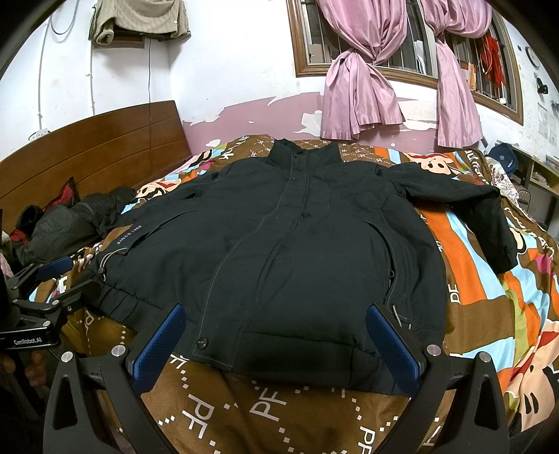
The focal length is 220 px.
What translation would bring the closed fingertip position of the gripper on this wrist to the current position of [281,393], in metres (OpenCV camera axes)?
(0.002, 0.088, 0.014)

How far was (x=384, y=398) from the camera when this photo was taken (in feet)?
0.414

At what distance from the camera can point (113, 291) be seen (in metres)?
0.224

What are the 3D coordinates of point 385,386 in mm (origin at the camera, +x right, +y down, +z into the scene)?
(92, 123, 133)

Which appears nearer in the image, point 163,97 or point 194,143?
point 163,97

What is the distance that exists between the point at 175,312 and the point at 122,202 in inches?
30.51

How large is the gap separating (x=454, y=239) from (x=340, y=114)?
0.938m

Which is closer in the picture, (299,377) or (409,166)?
(299,377)

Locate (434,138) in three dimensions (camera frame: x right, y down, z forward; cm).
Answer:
(94.1, -61.3, 90.3)

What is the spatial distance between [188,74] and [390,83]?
1.225 metres

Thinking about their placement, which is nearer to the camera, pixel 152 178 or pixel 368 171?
pixel 368 171

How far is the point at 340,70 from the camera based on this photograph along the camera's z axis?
32.07 inches

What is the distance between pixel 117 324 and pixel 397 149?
138.7cm

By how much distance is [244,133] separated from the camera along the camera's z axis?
120.8 cm

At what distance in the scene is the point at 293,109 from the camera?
1.064m

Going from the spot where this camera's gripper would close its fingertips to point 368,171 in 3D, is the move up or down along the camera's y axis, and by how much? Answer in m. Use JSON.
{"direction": "up", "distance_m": 0.216}

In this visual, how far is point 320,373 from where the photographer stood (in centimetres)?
14.9

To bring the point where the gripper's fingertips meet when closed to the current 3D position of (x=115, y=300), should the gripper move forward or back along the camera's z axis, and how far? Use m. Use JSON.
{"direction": "forward", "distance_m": 0.083}

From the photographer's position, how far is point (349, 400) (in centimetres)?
13.0

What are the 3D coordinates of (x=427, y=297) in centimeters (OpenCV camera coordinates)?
(16.9, 6.3, 19.0)

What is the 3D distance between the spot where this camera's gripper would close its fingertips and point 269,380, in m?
0.086

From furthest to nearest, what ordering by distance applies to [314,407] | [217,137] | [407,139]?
[217,137] > [407,139] > [314,407]

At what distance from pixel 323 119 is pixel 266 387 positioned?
119.8 cm

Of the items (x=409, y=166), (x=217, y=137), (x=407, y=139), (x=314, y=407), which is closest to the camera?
(x=314, y=407)

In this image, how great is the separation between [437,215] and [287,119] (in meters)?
1.040

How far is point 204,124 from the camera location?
47.79 inches

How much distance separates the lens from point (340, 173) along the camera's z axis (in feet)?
1.691
